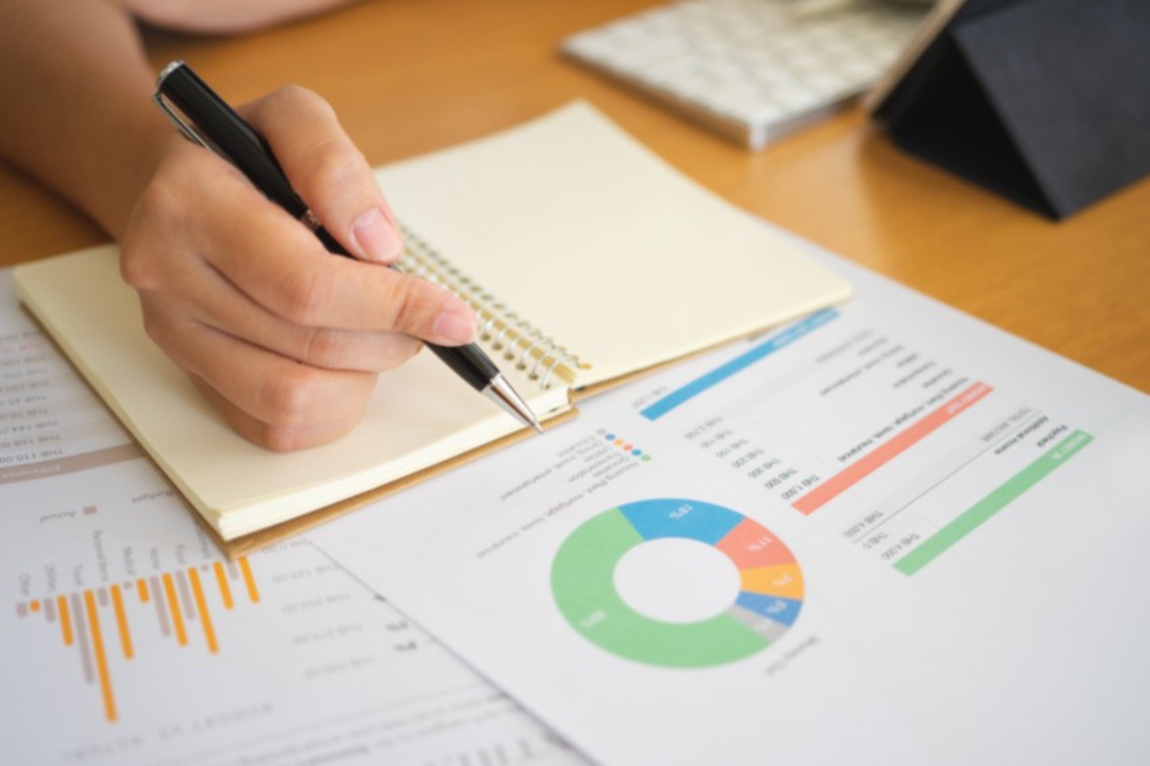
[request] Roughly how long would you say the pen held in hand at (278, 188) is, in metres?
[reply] 0.140
